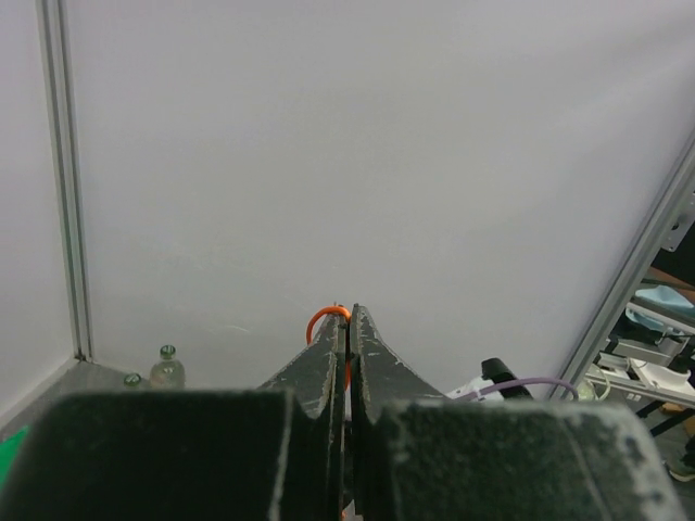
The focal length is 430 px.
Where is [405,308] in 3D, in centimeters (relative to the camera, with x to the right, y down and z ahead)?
(9.9, 9.1, 82.3)

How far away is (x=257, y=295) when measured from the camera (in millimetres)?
861

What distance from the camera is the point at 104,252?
2.858ft

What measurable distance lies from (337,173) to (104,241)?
508mm

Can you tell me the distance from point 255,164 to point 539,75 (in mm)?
475

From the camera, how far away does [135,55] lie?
69.9 cm

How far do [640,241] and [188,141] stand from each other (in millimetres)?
785

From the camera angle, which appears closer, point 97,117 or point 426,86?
point 426,86

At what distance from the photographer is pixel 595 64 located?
611 mm

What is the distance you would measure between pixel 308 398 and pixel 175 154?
0.785 meters

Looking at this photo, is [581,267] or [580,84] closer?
[580,84]

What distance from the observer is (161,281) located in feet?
2.892

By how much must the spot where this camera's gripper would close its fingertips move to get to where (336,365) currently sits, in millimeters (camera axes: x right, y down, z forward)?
(-2, 4, -54)

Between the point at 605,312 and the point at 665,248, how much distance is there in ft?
0.661

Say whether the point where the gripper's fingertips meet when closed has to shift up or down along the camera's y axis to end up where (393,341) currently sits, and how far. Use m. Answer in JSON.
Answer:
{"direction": "down", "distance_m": 0.142}

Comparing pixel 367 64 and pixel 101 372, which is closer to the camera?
pixel 367 64

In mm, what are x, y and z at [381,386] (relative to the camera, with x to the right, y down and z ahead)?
(5, 24, 80)

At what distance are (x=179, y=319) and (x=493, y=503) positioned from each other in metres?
0.974

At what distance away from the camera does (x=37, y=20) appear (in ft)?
2.231

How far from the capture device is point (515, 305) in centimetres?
78.9

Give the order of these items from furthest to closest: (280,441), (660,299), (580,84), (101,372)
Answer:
1. (101,372)
2. (660,299)
3. (580,84)
4. (280,441)

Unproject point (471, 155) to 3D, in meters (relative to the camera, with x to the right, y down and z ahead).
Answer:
(0.190, -0.171, 0.687)

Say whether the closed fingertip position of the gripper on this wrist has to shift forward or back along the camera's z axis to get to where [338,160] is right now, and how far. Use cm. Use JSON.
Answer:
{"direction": "forward", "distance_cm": 57.3}

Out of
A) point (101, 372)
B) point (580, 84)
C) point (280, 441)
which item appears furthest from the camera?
point (101, 372)

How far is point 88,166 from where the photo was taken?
796 millimetres

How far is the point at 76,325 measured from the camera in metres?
0.940

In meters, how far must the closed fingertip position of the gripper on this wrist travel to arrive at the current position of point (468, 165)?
0.604
